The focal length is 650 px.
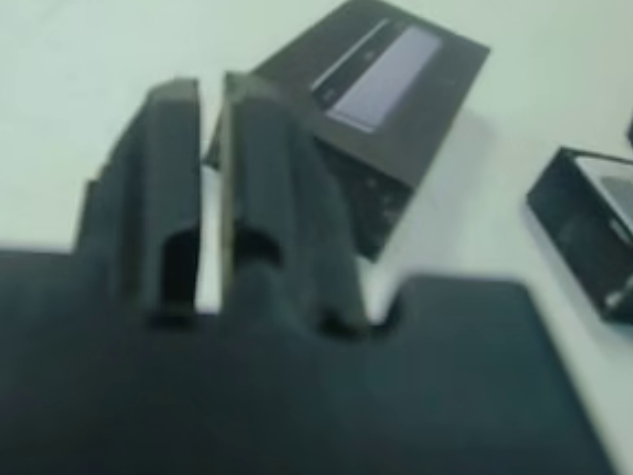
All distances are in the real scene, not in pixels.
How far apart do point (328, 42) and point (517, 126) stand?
9.6cm

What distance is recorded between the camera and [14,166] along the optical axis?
0.509 ft

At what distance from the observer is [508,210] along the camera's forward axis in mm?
218

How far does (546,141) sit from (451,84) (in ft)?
0.230

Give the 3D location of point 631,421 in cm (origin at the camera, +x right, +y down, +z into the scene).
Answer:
(7.1, 4.1, 16.9)

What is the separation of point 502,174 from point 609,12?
0.827ft

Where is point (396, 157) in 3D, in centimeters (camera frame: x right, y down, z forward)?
(2.0, -2.0, 16.6)

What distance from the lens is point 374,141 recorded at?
0.554 feet

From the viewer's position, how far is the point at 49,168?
159 millimetres

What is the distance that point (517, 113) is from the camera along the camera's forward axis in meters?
0.273

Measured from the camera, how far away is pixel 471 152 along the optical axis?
23.8cm

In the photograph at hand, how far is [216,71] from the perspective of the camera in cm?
21.9

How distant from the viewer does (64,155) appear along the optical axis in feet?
0.539

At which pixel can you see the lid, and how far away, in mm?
[376, 97], 187 mm
